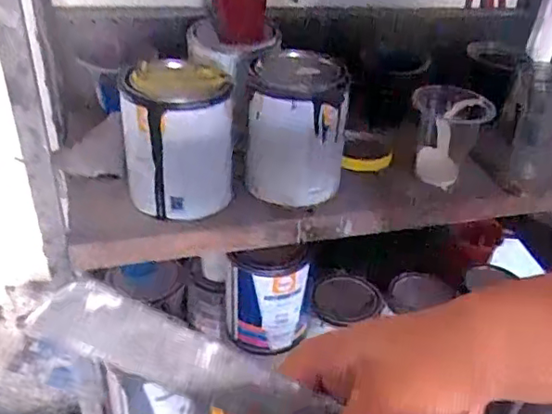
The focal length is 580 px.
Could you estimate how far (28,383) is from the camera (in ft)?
3.854

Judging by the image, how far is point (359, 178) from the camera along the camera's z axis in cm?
67.6

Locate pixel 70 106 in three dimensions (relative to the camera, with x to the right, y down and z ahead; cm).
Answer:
(-26.2, -12.9, 75.7)

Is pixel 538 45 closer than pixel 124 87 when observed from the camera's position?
No

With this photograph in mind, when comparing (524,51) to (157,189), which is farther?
(524,51)

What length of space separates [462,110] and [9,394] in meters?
1.029

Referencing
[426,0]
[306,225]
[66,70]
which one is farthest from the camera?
[426,0]

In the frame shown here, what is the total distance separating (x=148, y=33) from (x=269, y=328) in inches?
15.17

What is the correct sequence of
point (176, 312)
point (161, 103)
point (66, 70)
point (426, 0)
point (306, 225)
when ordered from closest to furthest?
point (161, 103), point (306, 225), point (66, 70), point (176, 312), point (426, 0)

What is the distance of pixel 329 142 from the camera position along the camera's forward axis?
59.0 centimetres

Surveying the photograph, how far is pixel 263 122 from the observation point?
1.886 feet

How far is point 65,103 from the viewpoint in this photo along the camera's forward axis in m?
0.758

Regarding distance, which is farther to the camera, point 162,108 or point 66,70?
point 66,70

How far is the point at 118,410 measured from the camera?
0.751 m

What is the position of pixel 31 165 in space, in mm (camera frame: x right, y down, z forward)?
(-205, -35, 499)

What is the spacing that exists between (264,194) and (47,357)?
0.735m

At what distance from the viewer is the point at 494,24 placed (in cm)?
86.8

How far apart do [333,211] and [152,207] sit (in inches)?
7.37

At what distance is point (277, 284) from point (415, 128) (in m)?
0.269

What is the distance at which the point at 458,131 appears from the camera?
70.7 centimetres

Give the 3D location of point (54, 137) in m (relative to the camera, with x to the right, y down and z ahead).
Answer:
(-0.298, -0.093, 0.798)

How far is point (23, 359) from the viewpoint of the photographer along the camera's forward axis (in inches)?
44.71

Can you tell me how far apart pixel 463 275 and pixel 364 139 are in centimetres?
29.7
